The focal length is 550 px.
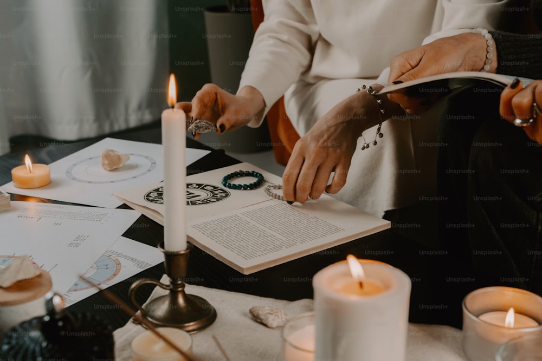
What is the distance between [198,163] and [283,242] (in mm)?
426

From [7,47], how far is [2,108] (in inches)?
10.5

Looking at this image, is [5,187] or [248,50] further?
[248,50]

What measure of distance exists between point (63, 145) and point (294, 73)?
23.2 inches

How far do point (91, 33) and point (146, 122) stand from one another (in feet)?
1.71

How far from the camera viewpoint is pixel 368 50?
1325 millimetres

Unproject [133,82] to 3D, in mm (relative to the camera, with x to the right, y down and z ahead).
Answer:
(-690, -493, 2742)

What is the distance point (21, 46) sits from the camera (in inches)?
95.2

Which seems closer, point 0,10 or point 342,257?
point 342,257

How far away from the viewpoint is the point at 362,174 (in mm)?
1232

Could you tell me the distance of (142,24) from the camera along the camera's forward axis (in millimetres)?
2686

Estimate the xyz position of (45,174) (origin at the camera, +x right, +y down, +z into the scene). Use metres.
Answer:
(-0.41, -0.01, 1.00)

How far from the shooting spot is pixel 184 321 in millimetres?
563

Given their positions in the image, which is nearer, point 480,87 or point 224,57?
point 480,87

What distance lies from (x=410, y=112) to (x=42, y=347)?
0.85 meters

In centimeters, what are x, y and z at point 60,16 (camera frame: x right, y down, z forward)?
(-94, -73, 243)

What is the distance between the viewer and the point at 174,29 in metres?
2.93

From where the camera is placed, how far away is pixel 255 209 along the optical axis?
0.88 meters

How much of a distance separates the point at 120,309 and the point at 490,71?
2.50 ft

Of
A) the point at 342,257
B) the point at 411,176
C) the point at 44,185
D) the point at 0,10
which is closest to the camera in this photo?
the point at 342,257

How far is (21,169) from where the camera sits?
1.01 m

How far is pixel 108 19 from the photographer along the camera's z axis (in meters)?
2.58

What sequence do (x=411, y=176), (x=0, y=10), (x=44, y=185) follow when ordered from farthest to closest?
(x=0, y=10) → (x=411, y=176) → (x=44, y=185)
